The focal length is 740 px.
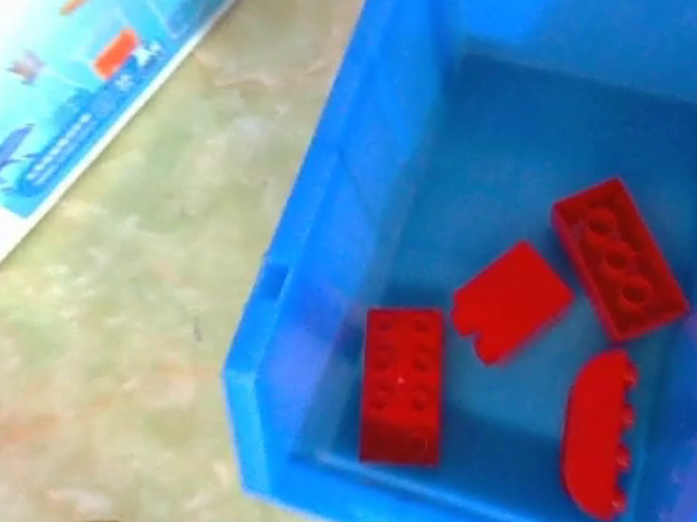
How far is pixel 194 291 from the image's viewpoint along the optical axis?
14.19 inches

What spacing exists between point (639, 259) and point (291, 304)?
0.491 feet

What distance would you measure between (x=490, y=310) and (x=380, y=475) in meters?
0.084

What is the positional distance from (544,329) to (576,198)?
5.8cm

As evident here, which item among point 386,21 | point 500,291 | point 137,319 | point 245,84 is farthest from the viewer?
point 245,84

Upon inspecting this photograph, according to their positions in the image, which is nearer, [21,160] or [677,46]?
[677,46]

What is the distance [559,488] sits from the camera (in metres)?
0.294

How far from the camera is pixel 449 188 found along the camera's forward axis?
0.344 metres

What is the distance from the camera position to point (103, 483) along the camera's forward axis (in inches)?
13.44

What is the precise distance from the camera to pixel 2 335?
374mm

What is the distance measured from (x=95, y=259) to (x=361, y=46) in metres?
0.192

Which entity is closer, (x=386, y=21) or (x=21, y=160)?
(x=386, y=21)

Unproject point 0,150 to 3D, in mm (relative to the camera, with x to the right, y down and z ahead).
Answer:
(-147, -47, 331)

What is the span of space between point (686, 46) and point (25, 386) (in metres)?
0.339

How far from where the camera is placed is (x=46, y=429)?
0.355 m

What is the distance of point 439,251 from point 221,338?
0.357ft

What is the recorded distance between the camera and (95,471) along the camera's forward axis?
344mm

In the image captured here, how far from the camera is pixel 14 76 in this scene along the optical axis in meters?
0.312

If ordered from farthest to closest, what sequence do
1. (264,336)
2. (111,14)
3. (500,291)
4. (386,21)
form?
(111,14) > (500,291) > (386,21) > (264,336)

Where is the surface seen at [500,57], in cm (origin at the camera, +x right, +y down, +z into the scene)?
(7.5, -10.0, 35.8)

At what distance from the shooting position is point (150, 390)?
350 mm

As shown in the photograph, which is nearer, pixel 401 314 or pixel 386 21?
pixel 386 21

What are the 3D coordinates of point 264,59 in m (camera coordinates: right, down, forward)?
(-0.043, -0.105, 0.392)
